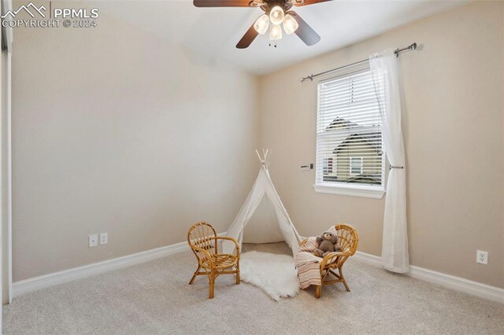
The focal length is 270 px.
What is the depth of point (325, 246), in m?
2.660
